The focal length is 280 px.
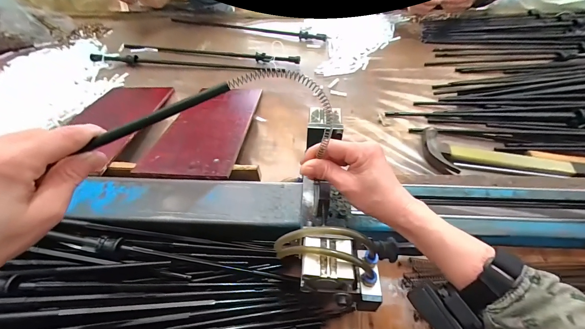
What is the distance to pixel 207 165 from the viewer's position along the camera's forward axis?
0.475 metres

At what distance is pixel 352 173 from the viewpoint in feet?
0.973

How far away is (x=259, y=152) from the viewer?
1.962ft

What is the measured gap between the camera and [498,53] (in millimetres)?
829

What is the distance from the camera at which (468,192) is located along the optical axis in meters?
0.424

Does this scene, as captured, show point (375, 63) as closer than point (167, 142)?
No

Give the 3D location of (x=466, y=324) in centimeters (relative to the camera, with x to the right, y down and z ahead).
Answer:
(15.6, 14.3, 24.7)

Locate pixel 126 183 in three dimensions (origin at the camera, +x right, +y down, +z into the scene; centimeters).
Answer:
(-26.6, 3.0, 44.1)

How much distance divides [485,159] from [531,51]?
50.3cm

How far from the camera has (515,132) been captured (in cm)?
60.5

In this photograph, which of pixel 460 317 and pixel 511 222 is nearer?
pixel 460 317

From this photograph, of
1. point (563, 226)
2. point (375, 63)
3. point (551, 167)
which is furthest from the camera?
point (375, 63)

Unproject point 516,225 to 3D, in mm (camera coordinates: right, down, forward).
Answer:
(319, 87, 392)

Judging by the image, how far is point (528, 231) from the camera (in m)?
0.389

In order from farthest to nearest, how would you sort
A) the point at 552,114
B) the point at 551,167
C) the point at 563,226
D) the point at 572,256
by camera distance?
1. the point at 552,114
2. the point at 551,167
3. the point at 572,256
4. the point at 563,226

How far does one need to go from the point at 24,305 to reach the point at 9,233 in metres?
0.236

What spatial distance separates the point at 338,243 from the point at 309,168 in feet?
0.283

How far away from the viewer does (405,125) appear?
0.655 m

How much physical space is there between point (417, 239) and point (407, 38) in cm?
81.8

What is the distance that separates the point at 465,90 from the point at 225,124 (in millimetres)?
617

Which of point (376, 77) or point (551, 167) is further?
point (376, 77)

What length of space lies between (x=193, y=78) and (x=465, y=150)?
0.712 metres

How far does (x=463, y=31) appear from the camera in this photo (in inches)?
35.28
